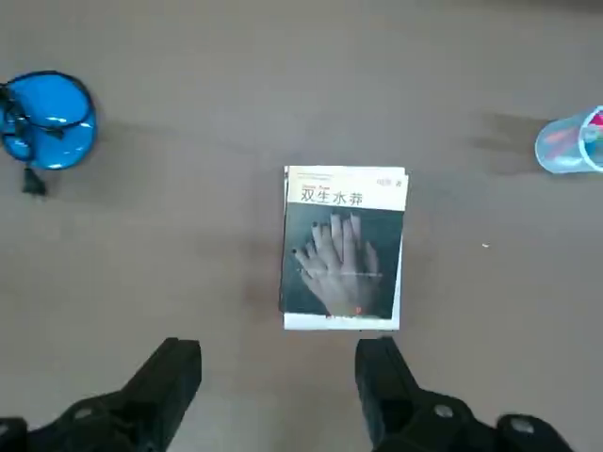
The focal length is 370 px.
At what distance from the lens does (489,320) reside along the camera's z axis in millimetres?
593

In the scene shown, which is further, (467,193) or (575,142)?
(467,193)

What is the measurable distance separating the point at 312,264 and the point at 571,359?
1.554 ft

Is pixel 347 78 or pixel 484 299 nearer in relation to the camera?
pixel 347 78

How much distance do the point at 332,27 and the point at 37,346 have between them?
677mm

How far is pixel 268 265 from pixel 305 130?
21.4 centimetres

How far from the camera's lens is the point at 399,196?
1.691 feet

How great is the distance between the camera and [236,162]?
553 mm

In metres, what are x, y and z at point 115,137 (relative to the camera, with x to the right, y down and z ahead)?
(-0.284, -0.138, 0.544)

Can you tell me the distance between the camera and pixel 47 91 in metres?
0.513

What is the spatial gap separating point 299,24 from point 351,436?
26.09 inches

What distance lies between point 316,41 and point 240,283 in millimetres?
383

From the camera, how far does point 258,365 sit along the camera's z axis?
0.593 metres

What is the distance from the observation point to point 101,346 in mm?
583

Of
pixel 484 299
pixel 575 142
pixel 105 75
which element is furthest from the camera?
pixel 484 299

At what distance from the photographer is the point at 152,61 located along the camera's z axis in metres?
0.532

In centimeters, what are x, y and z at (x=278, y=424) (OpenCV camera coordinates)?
(-4.4, 32.6, 60.7)

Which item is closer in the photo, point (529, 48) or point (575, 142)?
point (575, 142)

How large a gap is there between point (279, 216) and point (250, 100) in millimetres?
179

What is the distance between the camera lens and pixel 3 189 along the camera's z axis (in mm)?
549

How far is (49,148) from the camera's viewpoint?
524 mm

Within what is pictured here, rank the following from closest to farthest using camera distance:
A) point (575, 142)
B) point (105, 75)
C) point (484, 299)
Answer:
1. point (575, 142)
2. point (105, 75)
3. point (484, 299)

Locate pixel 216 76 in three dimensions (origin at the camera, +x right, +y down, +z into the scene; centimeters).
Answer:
(-13.0, -22.7, 53.7)
